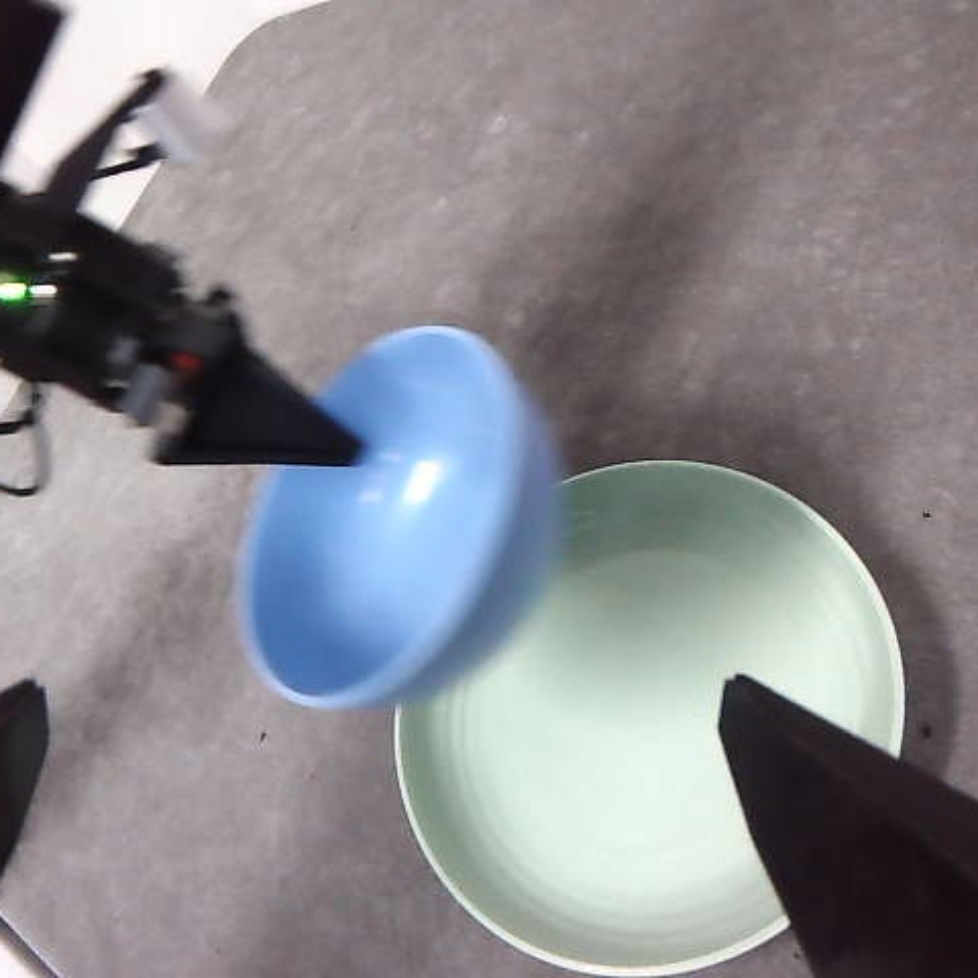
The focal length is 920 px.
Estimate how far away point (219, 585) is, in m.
0.555
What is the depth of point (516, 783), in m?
0.377
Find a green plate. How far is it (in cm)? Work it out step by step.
Position in the image: (573, 803)
Endpoints: (505, 937), (815, 513)
Span in pixels = sqrt((815 - 505)**2 + (937 - 513)**2) = 525 px
Actual span ~ 19.2 cm
Depth = focal length * actual span / span in pixels = 920 * 19.2 / 525 = 33.6 cm
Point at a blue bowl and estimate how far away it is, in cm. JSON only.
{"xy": [392, 569], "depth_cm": 37.2}
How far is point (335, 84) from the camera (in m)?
0.786
